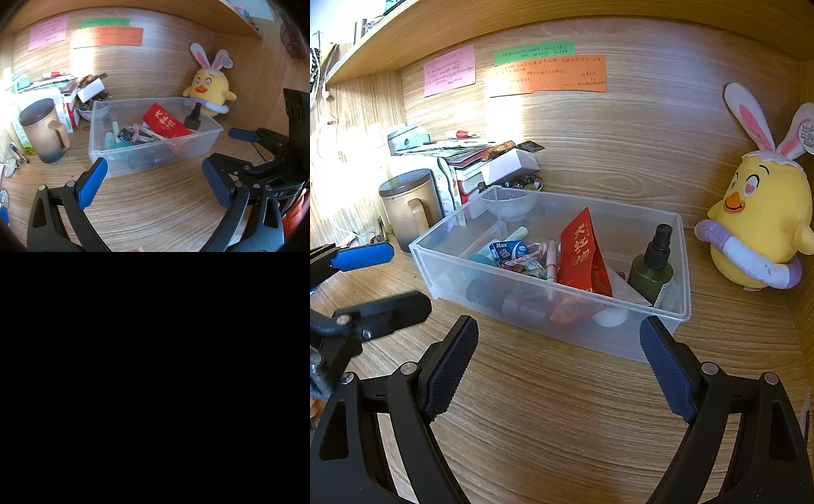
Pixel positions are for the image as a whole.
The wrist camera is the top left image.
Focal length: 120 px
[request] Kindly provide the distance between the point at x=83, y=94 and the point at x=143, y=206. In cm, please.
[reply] About 28.2 cm, straight-line.
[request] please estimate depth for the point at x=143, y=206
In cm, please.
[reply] The depth is 15.4 cm.
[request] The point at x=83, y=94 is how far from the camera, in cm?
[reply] 25.8 cm, roughly.
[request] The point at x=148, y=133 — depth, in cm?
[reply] Maybe 26.9 cm.
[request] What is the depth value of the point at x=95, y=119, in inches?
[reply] 8.3 in, roughly.
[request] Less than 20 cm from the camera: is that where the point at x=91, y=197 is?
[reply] Yep
